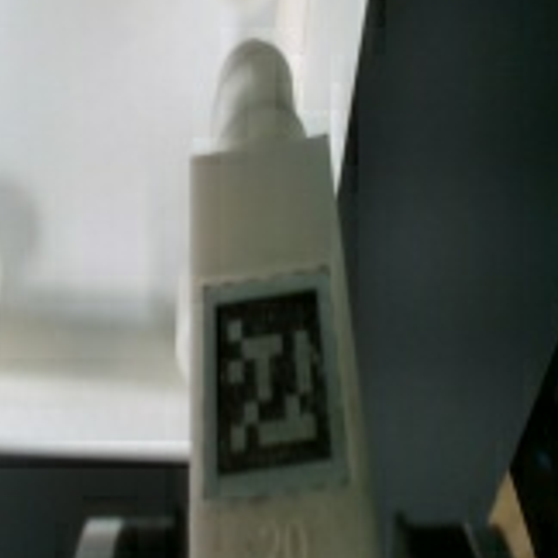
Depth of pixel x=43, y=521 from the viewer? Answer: about 331 mm
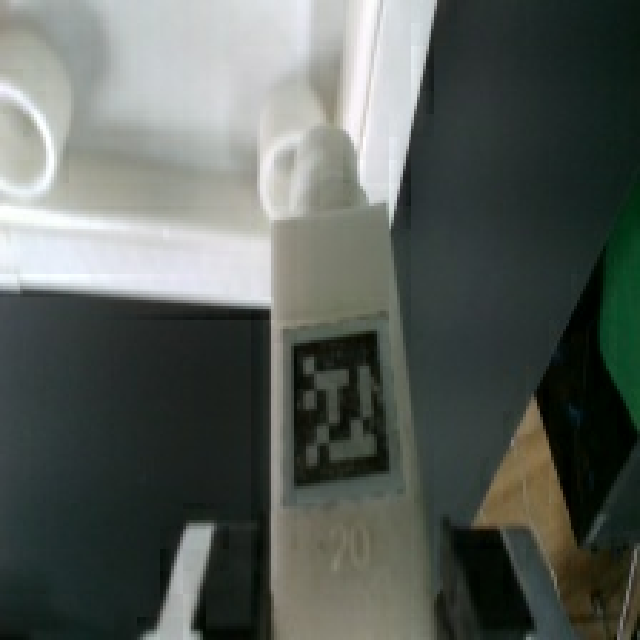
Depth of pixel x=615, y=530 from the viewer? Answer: about 991 mm
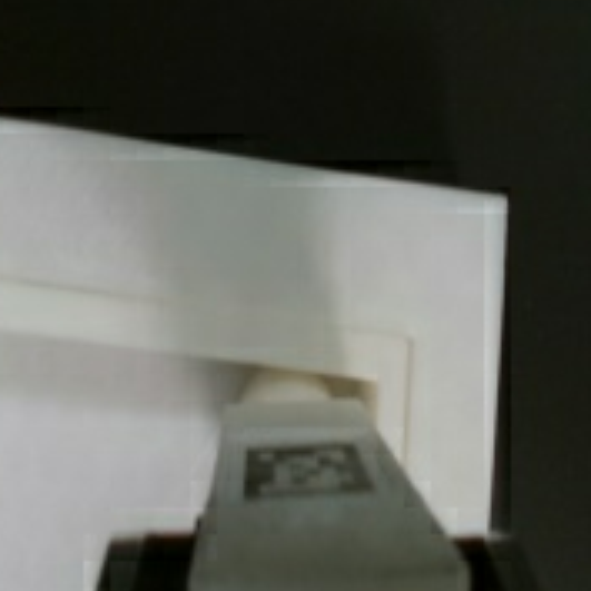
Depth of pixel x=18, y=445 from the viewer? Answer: about 144 mm
